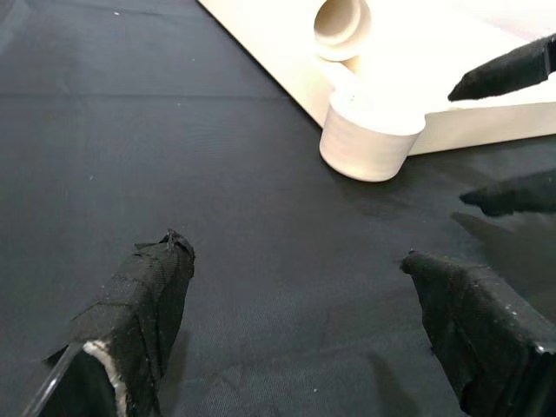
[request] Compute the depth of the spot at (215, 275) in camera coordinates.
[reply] It's roughly 158 mm from the lens.
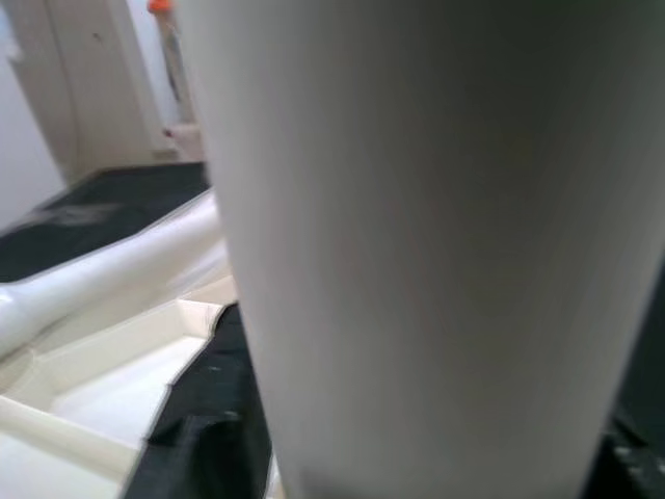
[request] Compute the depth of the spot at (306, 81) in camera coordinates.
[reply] It's roughly 40 mm from the lens.
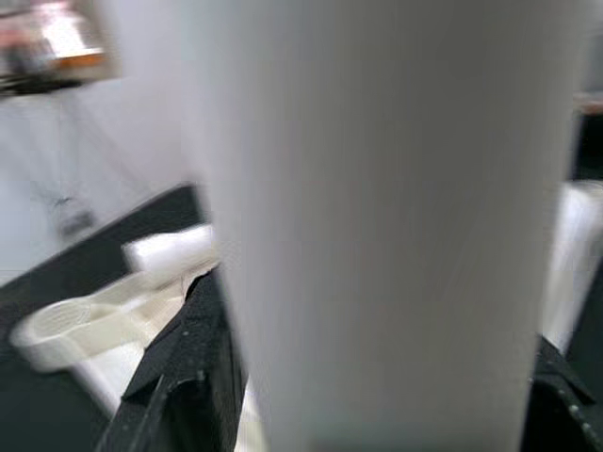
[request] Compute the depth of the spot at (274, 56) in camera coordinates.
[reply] It's roughly 42 mm from the lens.
